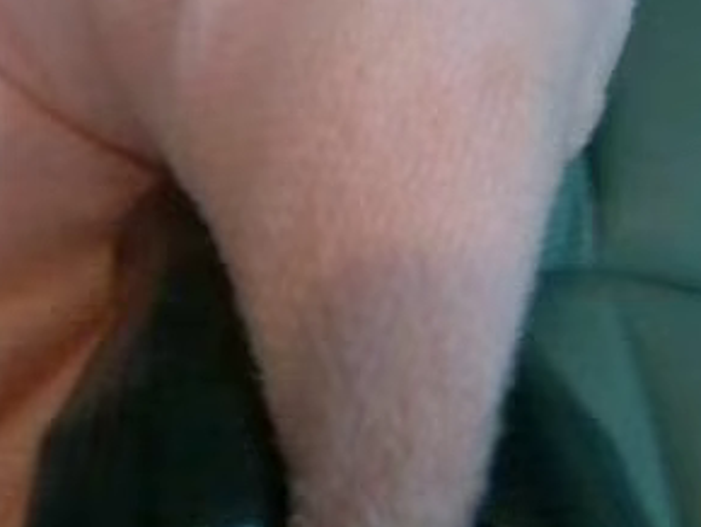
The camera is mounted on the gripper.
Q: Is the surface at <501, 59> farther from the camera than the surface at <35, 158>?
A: no
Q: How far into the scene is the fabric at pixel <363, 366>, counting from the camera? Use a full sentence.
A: The fabric at pixel <363, 366> is at a depth of 60 millimetres.
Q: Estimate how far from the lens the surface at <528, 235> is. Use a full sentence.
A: The depth of the surface at <528, 235> is 62 millimetres.
